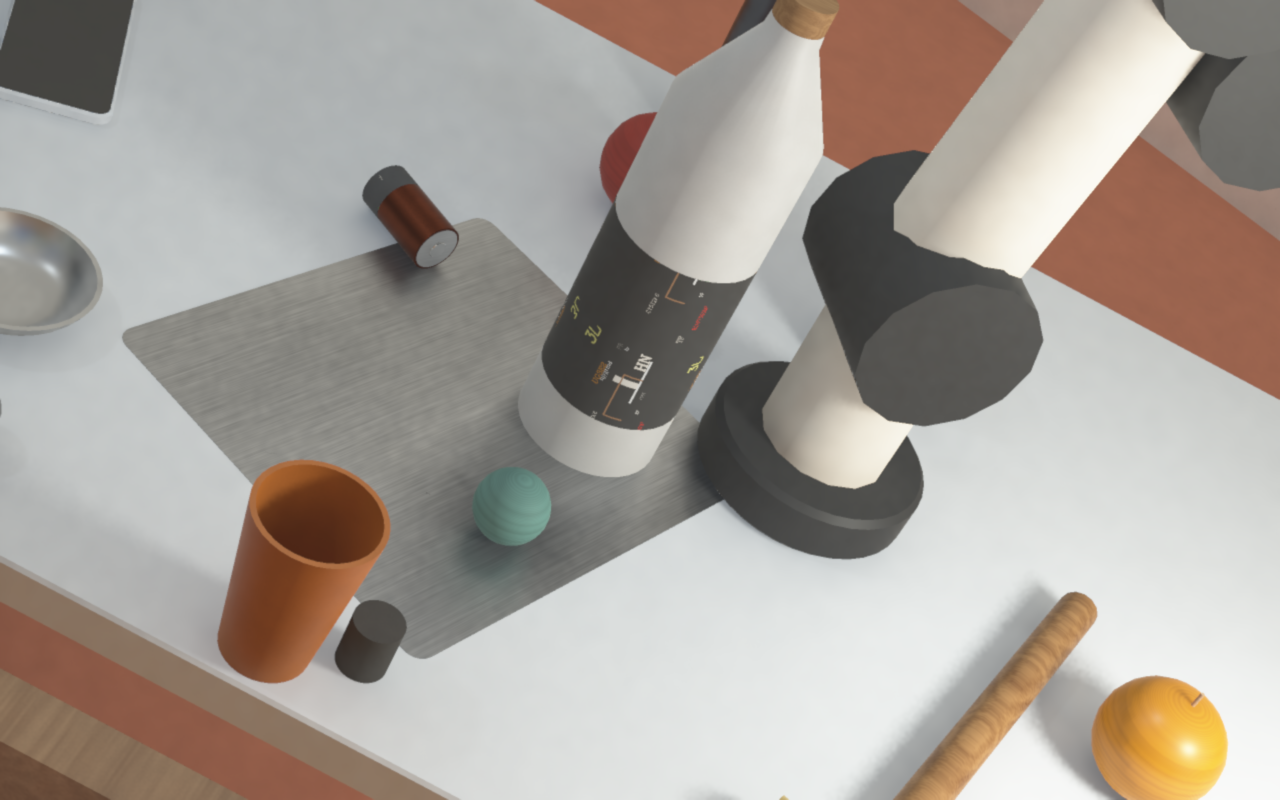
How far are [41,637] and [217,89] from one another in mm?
666

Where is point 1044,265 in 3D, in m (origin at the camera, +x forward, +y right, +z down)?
(2.907, 0.592, -0.197)

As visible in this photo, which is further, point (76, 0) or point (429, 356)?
point (76, 0)

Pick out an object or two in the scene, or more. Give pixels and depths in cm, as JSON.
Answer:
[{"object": "battery", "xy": [410, 216], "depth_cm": 121.9}, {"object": "ball", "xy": [511, 506], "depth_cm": 105.8}]

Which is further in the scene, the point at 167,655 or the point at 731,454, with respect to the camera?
the point at 731,454

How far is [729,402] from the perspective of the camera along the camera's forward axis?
119.8cm

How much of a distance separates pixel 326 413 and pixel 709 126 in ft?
0.894

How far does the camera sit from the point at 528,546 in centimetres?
109.3

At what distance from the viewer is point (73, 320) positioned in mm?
1048

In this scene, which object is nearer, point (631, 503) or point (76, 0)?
point (631, 503)

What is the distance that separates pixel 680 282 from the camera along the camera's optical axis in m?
1.064

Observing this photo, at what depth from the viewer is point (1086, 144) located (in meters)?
1.025

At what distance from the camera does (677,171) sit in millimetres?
1031

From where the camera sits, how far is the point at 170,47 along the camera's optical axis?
129.6 cm

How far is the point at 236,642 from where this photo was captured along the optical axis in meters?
0.942

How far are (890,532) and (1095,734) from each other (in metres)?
0.167

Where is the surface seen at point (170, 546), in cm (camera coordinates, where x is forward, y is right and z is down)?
(99.4, -23.5, 7.3)

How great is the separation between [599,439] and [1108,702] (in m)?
0.325
